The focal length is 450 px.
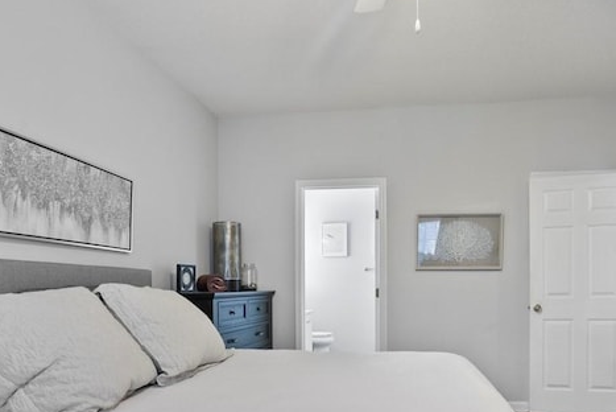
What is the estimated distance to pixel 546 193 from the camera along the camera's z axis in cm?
352

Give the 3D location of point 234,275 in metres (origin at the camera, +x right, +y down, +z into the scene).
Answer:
(-0.62, 0.60, 3.89)

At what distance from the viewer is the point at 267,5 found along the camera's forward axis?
253cm

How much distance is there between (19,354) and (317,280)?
4.44 metres

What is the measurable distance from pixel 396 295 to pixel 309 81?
1914 millimetres

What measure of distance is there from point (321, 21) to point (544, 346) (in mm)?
2962

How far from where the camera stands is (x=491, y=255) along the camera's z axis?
12.1 ft

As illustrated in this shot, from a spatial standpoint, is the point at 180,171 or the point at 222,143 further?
the point at 222,143

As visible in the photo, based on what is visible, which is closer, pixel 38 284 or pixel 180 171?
pixel 38 284

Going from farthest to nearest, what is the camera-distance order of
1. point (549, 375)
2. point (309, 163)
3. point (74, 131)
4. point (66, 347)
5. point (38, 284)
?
point (309, 163) > point (549, 375) > point (74, 131) > point (38, 284) > point (66, 347)

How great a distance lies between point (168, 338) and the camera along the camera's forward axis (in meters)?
1.79

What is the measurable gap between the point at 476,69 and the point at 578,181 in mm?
1274

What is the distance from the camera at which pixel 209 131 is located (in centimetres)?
419

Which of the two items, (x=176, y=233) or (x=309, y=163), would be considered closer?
(x=176, y=233)

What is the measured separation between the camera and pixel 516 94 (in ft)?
11.8

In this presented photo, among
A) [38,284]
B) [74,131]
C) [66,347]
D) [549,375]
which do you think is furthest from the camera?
[549,375]

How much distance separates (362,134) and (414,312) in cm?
165

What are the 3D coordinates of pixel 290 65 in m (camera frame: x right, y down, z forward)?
(-0.11, -0.98, 3.24)

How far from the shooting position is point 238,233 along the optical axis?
3959 millimetres

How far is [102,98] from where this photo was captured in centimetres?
266

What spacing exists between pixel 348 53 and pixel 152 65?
1343 millimetres

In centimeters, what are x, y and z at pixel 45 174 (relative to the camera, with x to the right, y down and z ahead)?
(-118, -13, 219)

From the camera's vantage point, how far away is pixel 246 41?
2935mm
